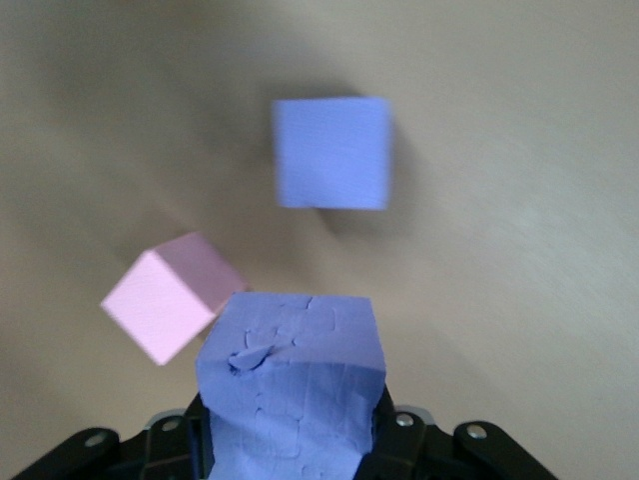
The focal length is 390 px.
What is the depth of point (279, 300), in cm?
16.7
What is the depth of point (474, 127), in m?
0.249
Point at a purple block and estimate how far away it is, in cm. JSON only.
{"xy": [291, 386], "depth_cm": 12.2}
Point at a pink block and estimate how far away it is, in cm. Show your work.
Pixel: (169, 295)
Edges: (129, 334), (214, 249)
Size in pixels = sqrt((214 - 129)**2 + (334 - 249)**2) = 120 px
Physical size ~ 8.5 cm
Distance from the camera = focal length * physical size / size in pixels = 390 * 8.5 / 120 = 27.6 cm
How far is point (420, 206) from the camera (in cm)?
26.7
